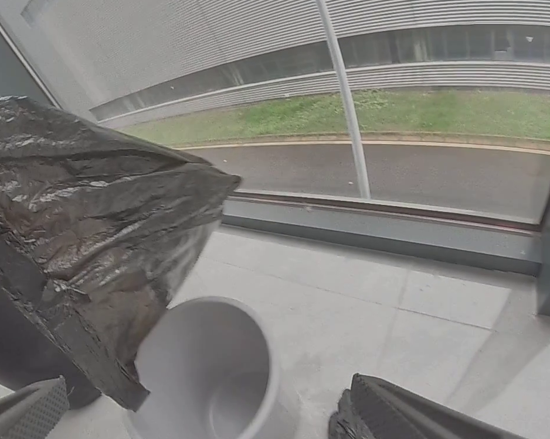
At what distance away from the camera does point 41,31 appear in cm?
65.4

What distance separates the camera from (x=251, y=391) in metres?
0.529

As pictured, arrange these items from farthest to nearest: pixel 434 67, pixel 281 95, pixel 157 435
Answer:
1. pixel 281 95
2. pixel 434 67
3. pixel 157 435

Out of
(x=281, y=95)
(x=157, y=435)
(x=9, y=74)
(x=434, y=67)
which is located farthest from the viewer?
(x=9, y=74)

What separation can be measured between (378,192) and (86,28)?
0.826 meters

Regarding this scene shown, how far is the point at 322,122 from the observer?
0.600m

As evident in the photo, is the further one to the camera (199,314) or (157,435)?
(199,314)

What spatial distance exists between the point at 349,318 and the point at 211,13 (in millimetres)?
638

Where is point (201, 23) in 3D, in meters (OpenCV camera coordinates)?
(-0.127, -0.386, 0.523)

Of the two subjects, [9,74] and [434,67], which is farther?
[9,74]

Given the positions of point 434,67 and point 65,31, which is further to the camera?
point 65,31

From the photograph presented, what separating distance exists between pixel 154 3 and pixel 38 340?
0.723m

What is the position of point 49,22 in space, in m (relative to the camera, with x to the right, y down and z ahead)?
(-0.610, -0.584, 0.622)

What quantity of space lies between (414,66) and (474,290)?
1.340 feet

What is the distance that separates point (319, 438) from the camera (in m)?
0.451

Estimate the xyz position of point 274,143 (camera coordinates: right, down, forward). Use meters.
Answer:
(0.002, -0.173, 0.697)

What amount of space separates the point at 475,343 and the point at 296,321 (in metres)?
0.340

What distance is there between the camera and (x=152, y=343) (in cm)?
40.7

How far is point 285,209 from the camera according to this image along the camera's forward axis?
78.2 centimetres

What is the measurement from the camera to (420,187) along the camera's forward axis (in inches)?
23.95

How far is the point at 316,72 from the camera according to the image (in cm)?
52.4

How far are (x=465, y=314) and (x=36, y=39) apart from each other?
4.359 ft

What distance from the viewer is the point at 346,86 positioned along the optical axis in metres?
0.522
